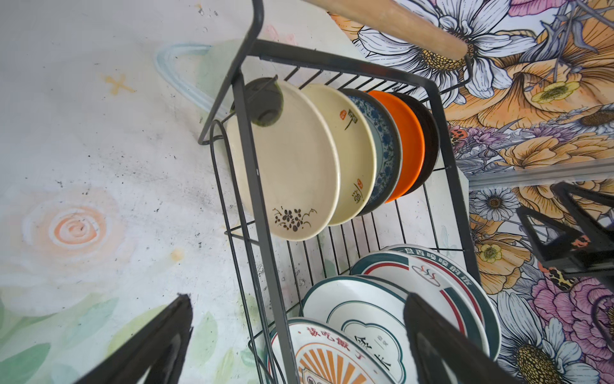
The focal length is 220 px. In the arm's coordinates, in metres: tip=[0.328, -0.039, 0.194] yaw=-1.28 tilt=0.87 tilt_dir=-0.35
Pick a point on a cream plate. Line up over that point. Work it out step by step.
Cream plate: at (344, 117)
Where the gripper would land: (201, 262)
Gap right in the image ~ 0.092 m
Gap up in the image ~ 0.132 m
Image right, in the arm's axes = (cos(yaw), sin(yaw)) = (cos(-1.28), sin(-1.28)) = (0.287, -0.958)
Image up, in the arm's axes = (-sin(yaw), cos(yaw)) = (0.958, 0.287)
Move = gap right * image right + gap up * image up = 0.092 * (0.287, -0.958) + 0.132 * (0.958, 0.287) = (0.153, -0.050) m
Target = tip + move = (0.328, -0.039) + (0.153, -0.050) = (0.481, -0.089) m
Length of the move = sqrt(0.153**2 + (-0.050)**2) = 0.161 m
Lined up to begin with (within 0.02 m)? 0.161 >= 0.02, so no
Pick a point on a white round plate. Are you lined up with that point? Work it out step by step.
White round plate: at (297, 207)
Where the gripper would land: (201, 262)
Gap right in the image ~ 0.058 m
Gap up in the image ~ 0.051 m
Image right, in the arm's axes = (cos(yaw), sin(yaw)) = (cos(-1.28), sin(-1.28)) = (0.287, -0.958)
Image up, in the arm's axes = (-sin(yaw), cos(yaw)) = (0.958, 0.287)
Move = gap right * image right + gap up * image up = 0.058 * (0.287, -0.958) + 0.051 * (0.958, 0.287) = (0.066, -0.041) m
Target = tip + move = (0.328, -0.039) + (0.066, -0.041) = (0.394, -0.080) m
Length of the move = sqrt(0.066**2 + (-0.041)**2) = 0.078 m
Lined up (within 0.02 m)? 0.078 >= 0.02, so no
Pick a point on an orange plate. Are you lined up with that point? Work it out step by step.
Orange plate: at (408, 124)
Where the gripper would land: (201, 262)
Gap right in the image ~ 0.187 m
Gap up in the image ~ 0.146 m
Image right, in the arm's axes = (cos(yaw), sin(yaw)) = (cos(-1.28), sin(-1.28)) = (0.287, -0.958)
Image up, in the arm's axes = (-sin(yaw), cos(yaw)) = (0.958, 0.287)
Move = gap right * image right + gap up * image up = 0.187 * (0.287, -0.958) + 0.146 * (0.958, 0.287) = (0.194, -0.137) m
Target = tip + move = (0.328, -0.039) + (0.194, -0.137) = (0.522, -0.176) m
Length of the move = sqrt(0.194**2 + (-0.137)**2) = 0.237 m
Lined up (within 0.02 m)? 0.237 >= 0.02, so no
